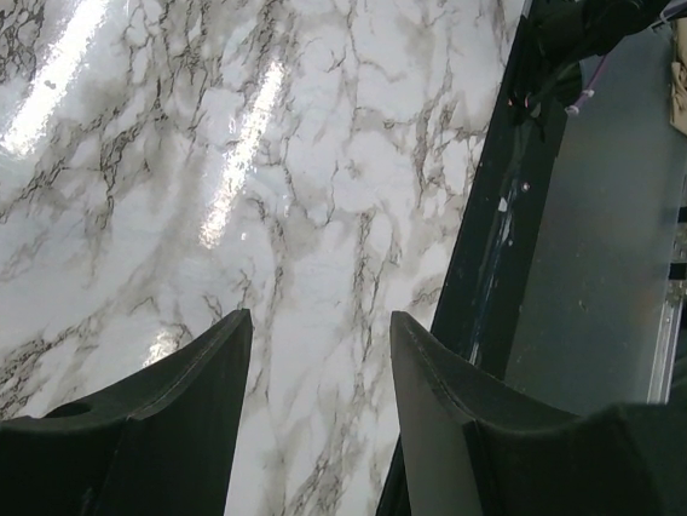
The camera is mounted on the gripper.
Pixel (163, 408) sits 76 millimetres from the camera.
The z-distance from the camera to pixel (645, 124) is 750 millimetres.
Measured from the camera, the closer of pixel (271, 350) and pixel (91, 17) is pixel (91, 17).
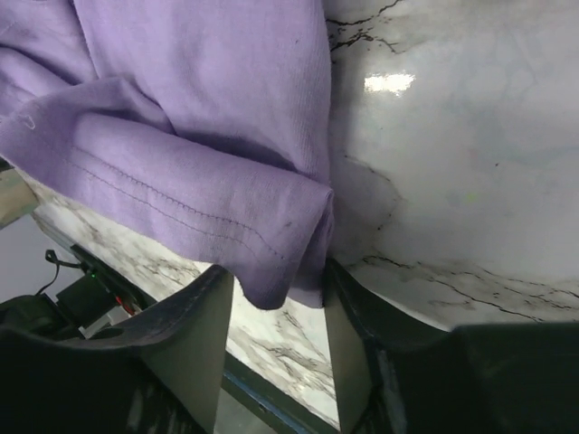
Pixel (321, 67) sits 85 millimetres from the camera.
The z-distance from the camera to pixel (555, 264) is 88 millimetres.
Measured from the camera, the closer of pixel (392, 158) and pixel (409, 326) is pixel (409, 326).
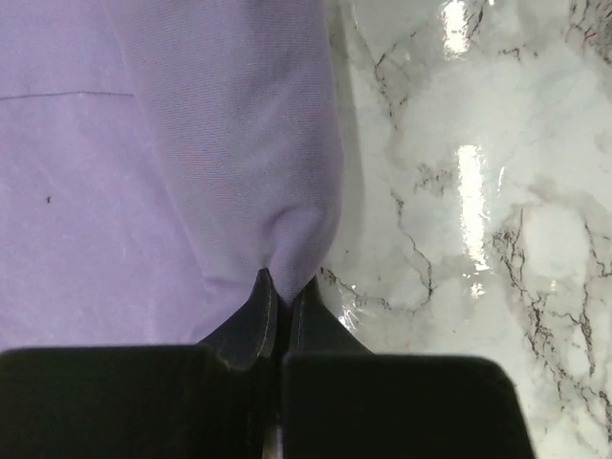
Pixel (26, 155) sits 163 millimetres from the camera.
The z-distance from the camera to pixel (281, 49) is 123 millimetres.
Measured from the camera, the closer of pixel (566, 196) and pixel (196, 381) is pixel (196, 381).
